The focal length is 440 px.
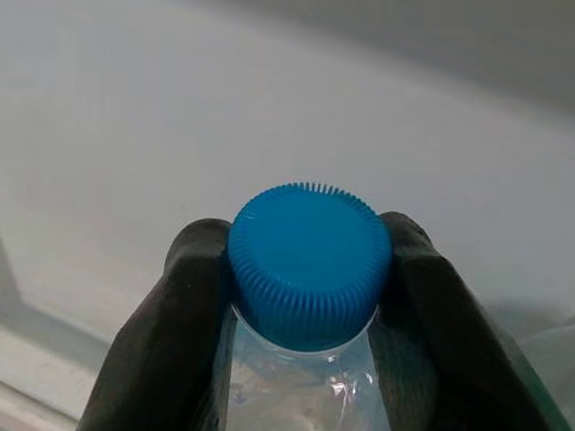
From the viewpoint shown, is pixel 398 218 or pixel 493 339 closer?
pixel 493 339

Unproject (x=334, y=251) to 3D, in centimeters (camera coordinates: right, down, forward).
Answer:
(0.8, 0.6, 7.6)

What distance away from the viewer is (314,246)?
0.077 meters

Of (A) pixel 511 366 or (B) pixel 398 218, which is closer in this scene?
(A) pixel 511 366

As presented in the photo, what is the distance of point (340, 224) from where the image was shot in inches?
3.16

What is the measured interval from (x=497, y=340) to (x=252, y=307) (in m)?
0.038

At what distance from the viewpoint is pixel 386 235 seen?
0.264 ft

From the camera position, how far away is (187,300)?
0.211ft

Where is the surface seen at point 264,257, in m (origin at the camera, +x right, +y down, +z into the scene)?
(-0.004, 0.007, 0.075)

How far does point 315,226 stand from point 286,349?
0.022 metres

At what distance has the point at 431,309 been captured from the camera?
0.066 m

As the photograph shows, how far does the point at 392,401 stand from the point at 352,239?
29mm

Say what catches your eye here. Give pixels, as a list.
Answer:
- clear bottle (297, 421)

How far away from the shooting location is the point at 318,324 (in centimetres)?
7.4

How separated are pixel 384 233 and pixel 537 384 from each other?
0.105ft

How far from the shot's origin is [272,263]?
0.244ft

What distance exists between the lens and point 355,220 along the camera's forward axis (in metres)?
0.081

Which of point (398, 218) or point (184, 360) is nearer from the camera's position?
point (184, 360)
